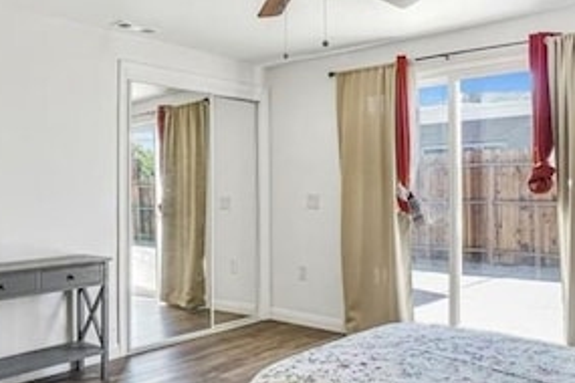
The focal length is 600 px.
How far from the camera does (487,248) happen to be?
4.36m

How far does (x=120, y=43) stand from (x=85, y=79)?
0.41 metres

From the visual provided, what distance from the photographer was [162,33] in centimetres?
463

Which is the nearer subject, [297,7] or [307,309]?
[297,7]

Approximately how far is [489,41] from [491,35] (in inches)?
1.6

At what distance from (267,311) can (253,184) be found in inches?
47.7

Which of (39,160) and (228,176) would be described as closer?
(39,160)

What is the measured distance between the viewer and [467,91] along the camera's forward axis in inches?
180

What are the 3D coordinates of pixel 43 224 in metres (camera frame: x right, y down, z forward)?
(-1.61, 0.24, 4.09)

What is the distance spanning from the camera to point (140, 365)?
422 centimetres

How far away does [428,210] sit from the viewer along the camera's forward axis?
4657 millimetres

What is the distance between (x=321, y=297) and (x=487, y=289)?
1.52 metres

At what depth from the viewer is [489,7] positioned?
3.89 m

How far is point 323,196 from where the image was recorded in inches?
208

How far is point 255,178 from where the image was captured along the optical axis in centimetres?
570

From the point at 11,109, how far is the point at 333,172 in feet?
8.16

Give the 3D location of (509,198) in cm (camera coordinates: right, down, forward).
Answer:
(160, 6, 424)

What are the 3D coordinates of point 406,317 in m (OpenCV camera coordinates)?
(0.95, 1.00, 4.57)

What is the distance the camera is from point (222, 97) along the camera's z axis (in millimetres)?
5414

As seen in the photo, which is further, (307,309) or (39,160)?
(307,309)

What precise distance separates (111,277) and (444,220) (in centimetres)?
254
